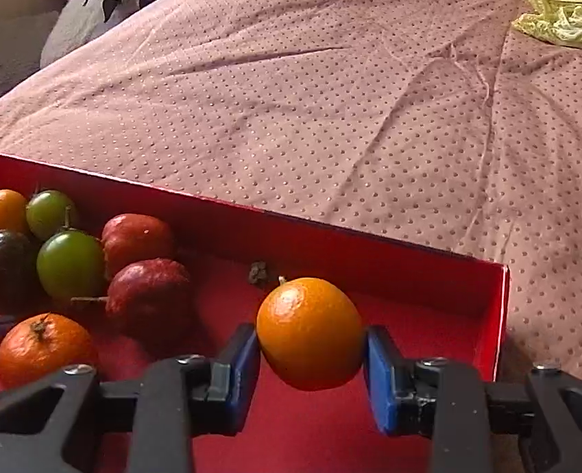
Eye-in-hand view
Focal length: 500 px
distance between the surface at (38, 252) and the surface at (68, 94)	16.7 cm
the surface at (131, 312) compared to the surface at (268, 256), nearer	the surface at (131, 312)
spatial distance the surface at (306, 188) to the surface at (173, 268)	8.4 cm
